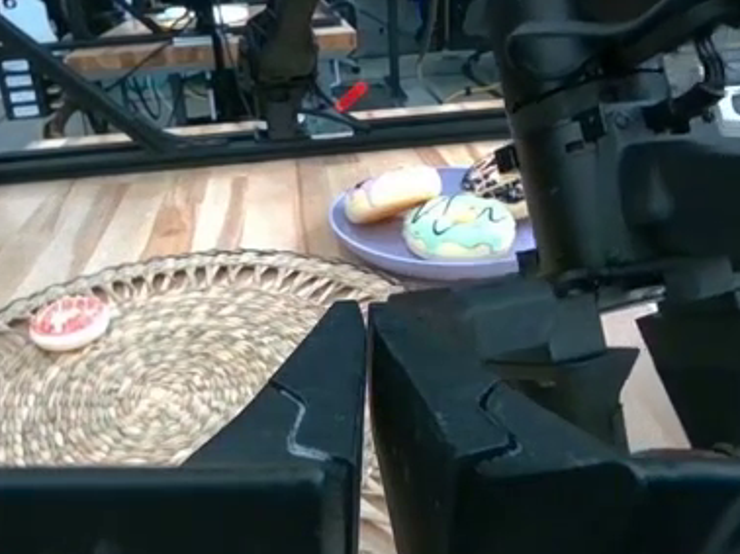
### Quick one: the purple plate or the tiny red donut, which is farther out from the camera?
the purple plate

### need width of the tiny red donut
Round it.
5 centimetres

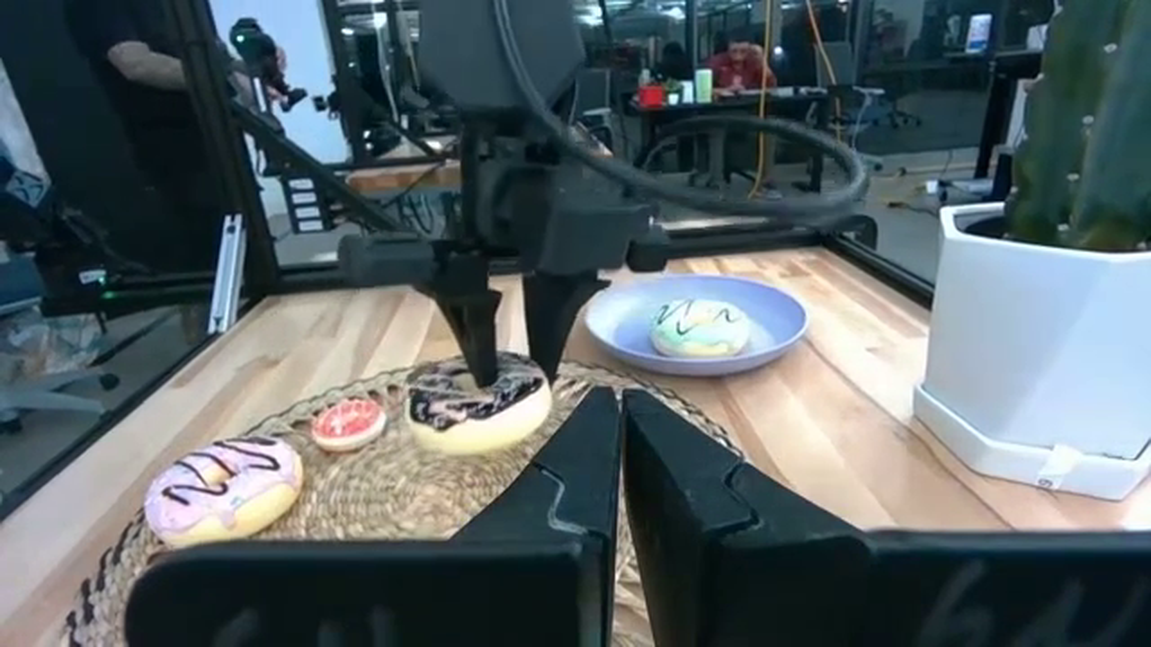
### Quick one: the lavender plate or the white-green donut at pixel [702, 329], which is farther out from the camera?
the lavender plate

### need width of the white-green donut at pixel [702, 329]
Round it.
8 centimetres

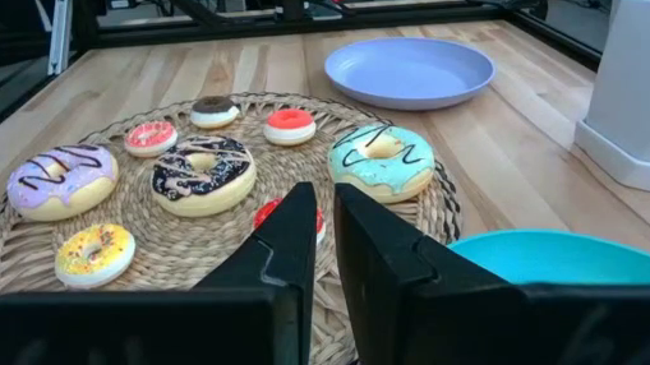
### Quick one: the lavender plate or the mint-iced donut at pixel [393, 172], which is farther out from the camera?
the lavender plate

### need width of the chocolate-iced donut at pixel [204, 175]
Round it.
8 centimetres

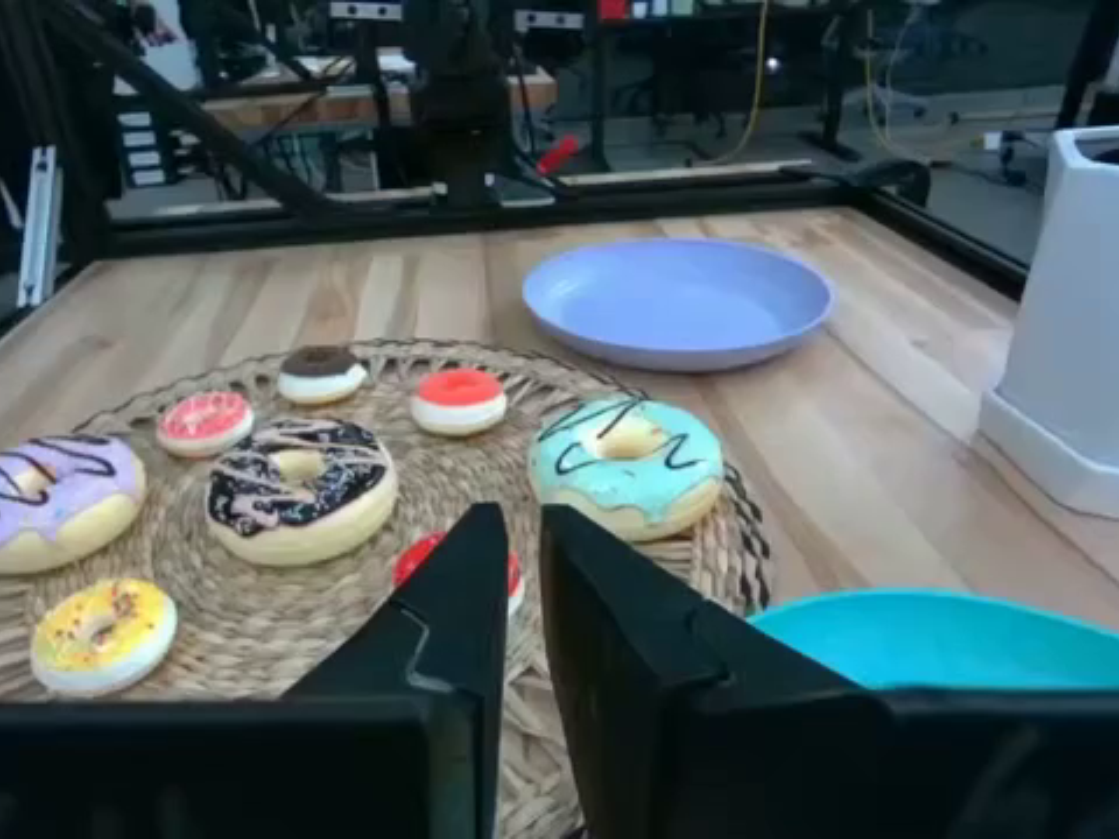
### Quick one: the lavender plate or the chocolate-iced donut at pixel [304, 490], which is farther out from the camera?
the lavender plate

